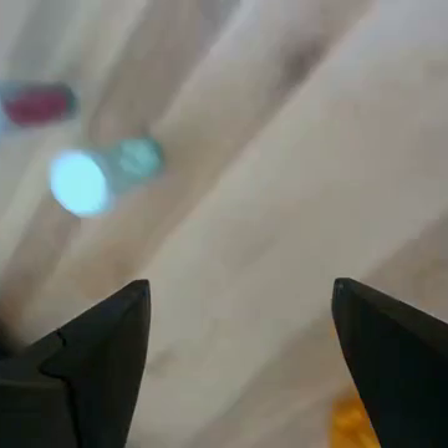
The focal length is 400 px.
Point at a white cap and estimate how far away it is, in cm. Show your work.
Pixel: (80, 182)
Opposite edges: (68, 152), (90, 215)
Apparent size = sqrt((90 - 68)**2 + (215 - 152)**2) = 67 px
Actual size ~ 2.6 cm
Depth = focal length * actual size / apparent size = 400 * 2.6 / 67 = 15.5 cm
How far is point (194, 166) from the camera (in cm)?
20.9
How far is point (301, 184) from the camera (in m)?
0.196
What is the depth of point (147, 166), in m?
0.206
